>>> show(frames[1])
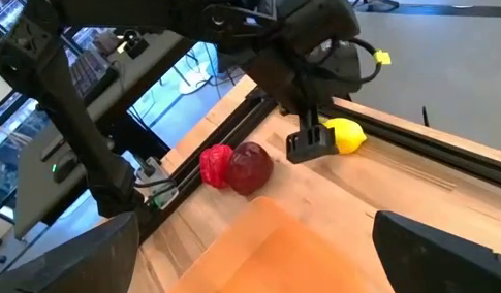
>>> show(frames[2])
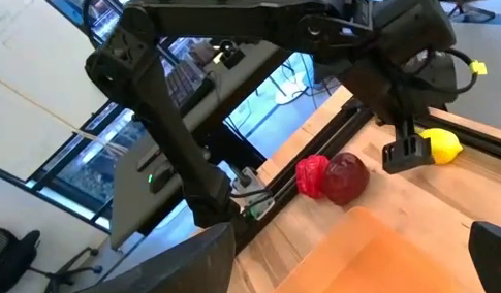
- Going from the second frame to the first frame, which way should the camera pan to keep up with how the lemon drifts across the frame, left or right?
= left
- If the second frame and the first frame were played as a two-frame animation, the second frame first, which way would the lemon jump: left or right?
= left
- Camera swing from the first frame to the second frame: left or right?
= left
